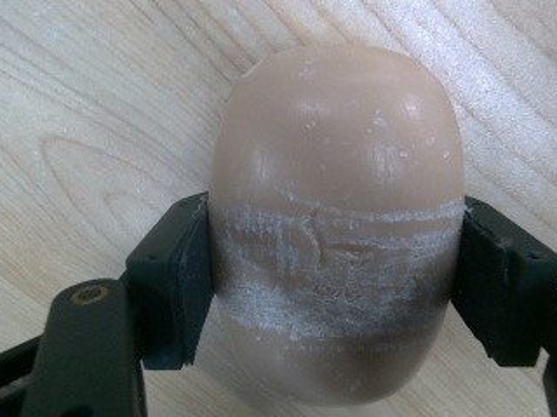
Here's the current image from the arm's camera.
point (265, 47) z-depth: 91 mm
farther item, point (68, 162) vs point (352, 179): Point (68, 162)
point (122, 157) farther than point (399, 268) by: 31 mm
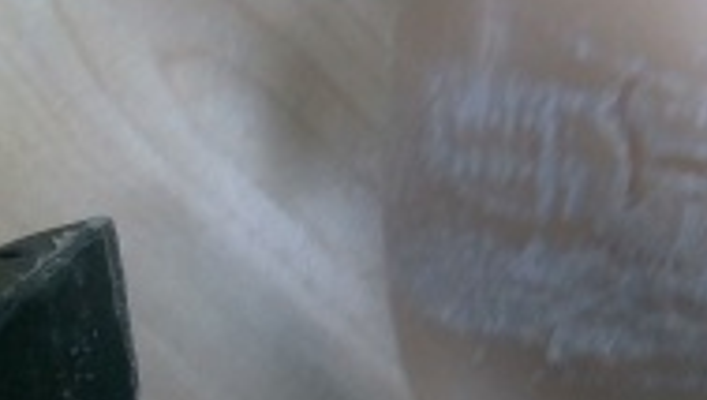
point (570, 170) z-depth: 73 mm
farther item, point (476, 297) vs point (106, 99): Point (106, 99)
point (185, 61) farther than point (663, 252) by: 41 mm
